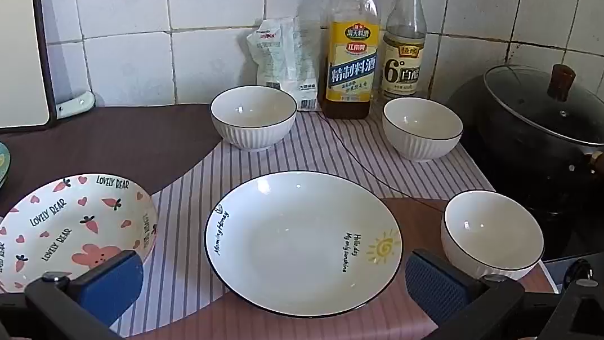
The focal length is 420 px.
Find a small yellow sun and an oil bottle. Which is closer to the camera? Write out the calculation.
Small yellow sun: pixel (377, 253), depth ≈ 41.1 cm
Oil bottle: pixel (352, 17), depth ≈ 57.2 cm
Comparison: 41.1 < 57.2
Closer to the camera: small yellow sun
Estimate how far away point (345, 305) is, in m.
0.36
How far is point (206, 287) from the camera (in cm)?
39.3
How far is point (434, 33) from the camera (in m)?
0.65
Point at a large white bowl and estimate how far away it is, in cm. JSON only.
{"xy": [252, 128], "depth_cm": 52.3}
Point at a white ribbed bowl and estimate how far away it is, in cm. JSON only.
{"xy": [415, 136], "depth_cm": 51.8}
